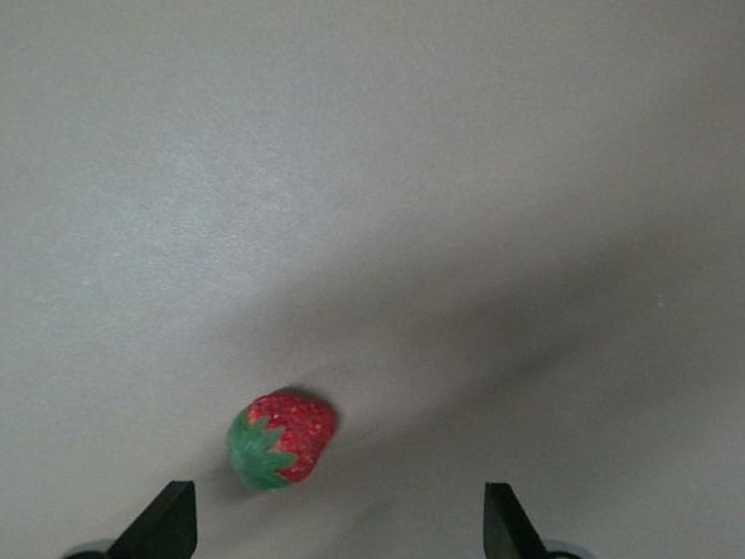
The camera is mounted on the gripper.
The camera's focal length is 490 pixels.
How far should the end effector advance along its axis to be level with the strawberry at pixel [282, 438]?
0.7 centimetres

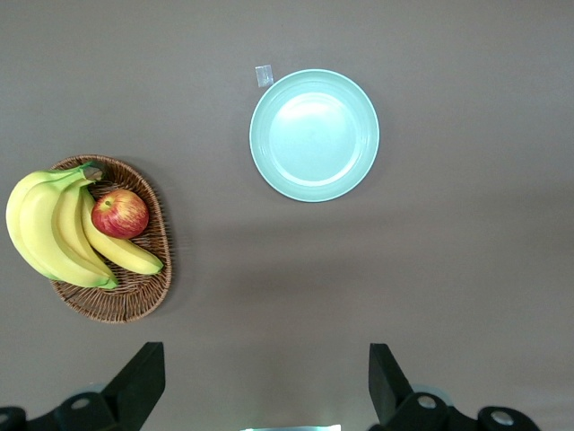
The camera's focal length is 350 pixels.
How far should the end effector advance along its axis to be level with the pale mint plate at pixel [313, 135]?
39.7 centimetres

